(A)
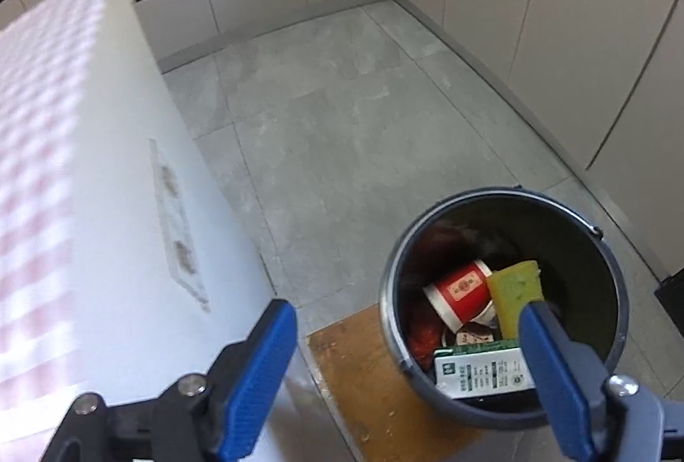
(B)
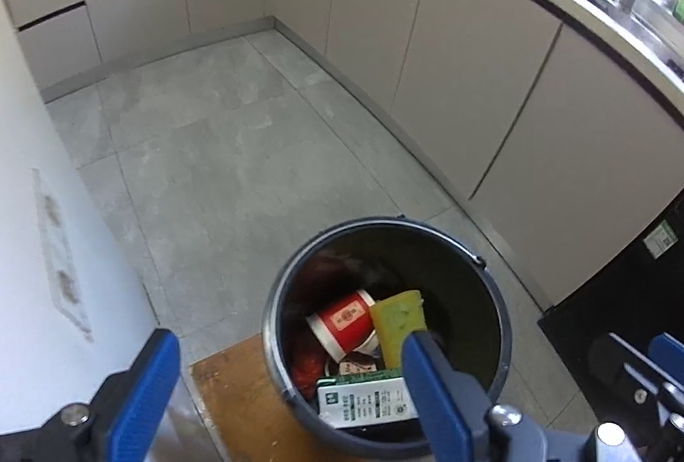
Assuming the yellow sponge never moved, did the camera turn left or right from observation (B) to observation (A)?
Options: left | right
left
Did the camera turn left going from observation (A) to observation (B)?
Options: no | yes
no
